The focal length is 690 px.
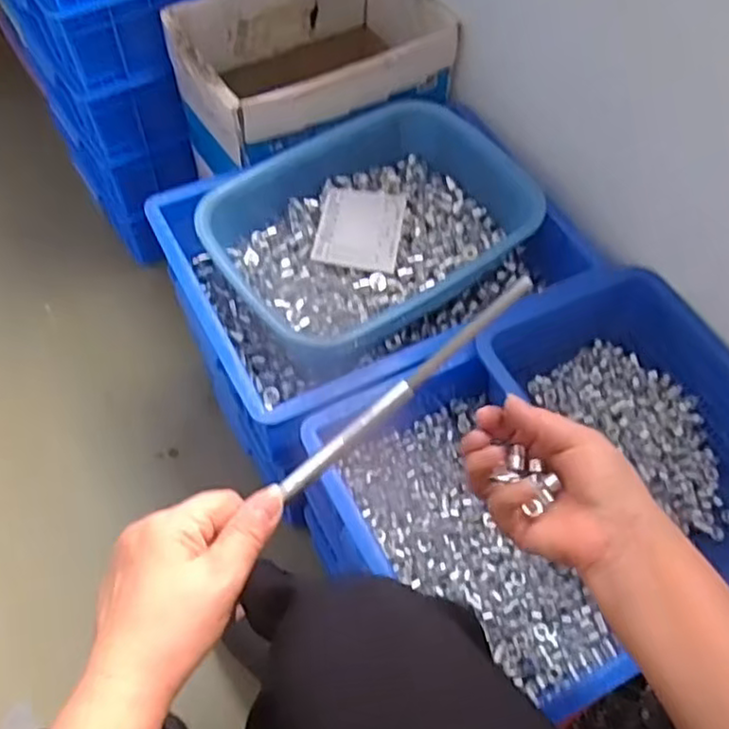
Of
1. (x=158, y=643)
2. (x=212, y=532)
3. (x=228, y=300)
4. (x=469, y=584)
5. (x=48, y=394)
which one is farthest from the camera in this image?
(x=48, y=394)

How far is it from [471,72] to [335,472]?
589mm

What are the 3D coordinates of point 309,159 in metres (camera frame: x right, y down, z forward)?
(-0.064, -0.237, 0.797)

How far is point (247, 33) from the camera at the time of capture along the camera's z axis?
87.0cm

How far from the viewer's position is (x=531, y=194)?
75.9cm

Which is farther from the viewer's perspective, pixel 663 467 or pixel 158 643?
pixel 663 467

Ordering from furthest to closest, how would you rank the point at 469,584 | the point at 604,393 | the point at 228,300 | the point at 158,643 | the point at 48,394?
the point at 48,394 → the point at 228,300 → the point at 604,393 → the point at 469,584 → the point at 158,643

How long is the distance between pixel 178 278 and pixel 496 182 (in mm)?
378

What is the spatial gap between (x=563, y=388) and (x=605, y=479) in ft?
1.03

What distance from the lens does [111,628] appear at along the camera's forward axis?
1.105 feet

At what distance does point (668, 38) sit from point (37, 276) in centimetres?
94.5

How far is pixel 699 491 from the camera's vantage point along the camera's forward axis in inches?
26.94

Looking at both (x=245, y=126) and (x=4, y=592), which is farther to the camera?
(x=4, y=592)

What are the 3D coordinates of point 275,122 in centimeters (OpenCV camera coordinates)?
(-9.9, -26.7, 76.2)

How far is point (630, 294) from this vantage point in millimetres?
718

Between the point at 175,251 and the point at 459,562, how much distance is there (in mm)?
421

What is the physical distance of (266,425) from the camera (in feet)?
2.04

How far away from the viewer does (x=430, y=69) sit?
82.4 cm

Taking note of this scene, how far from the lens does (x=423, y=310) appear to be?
706mm

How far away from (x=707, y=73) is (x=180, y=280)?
0.53 m

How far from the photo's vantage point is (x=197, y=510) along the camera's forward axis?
370 mm

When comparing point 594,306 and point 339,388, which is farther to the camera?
point 594,306

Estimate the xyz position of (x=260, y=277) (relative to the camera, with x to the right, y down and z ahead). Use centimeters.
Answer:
(-11.1, -9.3, 74.3)
